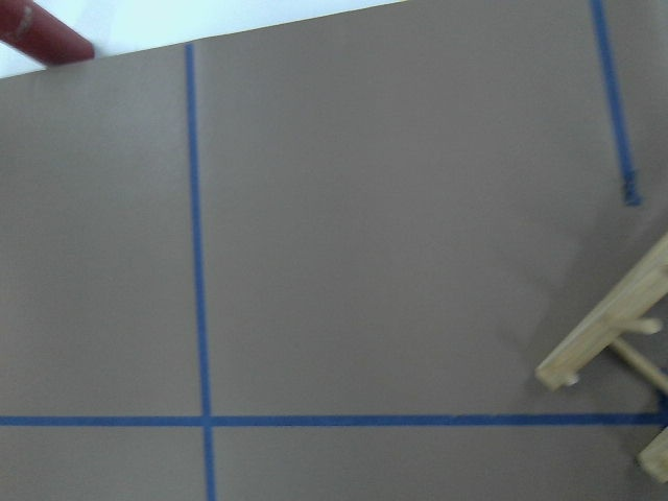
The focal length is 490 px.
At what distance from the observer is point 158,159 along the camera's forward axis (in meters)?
0.515

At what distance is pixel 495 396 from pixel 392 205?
0.188 meters

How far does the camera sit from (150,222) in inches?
20.01

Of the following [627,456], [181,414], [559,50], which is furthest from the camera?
[181,414]

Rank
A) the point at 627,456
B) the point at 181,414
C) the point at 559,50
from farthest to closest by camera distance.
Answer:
the point at 181,414 → the point at 559,50 → the point at 627,456

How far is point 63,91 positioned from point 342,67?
32.8cm

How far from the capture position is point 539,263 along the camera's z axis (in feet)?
1.354

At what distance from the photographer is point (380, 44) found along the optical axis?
0.469 metres

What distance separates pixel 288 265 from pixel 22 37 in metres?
0.377

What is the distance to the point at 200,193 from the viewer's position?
19.60 inches

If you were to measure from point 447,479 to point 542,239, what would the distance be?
0.721 feet

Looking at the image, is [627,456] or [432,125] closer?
[627,456]

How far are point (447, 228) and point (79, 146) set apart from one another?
410mm

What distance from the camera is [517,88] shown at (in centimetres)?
43.4

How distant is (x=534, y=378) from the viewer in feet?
1.323

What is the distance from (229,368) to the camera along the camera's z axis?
470mm

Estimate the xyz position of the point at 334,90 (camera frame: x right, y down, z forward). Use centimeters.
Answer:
(0.0, -16.0, 47.5)

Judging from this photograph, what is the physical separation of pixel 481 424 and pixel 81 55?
0.585m

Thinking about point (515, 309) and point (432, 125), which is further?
point (432, 125)

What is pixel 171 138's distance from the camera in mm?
513

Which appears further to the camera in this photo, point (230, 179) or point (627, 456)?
point (230, 179)

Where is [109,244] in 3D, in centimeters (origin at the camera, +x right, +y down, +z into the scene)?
(-24.0, -0.9, 51.7)

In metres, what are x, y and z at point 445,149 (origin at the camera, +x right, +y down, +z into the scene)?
(0.101, -0.095, 0.443)
